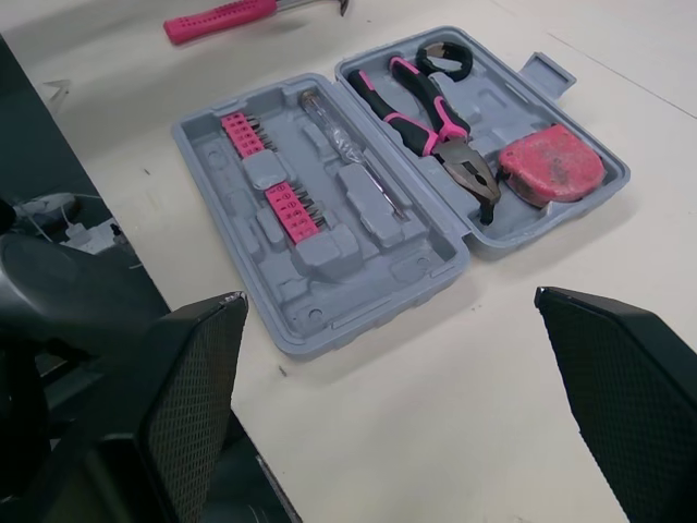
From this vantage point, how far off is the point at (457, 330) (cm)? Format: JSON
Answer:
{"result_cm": 24.4}
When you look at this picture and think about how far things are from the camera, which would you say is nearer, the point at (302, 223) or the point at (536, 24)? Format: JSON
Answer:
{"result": "point at (302, 223)"}
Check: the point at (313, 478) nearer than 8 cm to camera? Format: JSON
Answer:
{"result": false}
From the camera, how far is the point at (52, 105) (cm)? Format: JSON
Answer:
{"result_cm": 35.0}
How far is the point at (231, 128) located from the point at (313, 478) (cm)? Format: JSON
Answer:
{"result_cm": 23.3}
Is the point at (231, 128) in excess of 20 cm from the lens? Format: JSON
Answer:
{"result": true}
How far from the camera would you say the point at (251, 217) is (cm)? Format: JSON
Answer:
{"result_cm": 27.2}
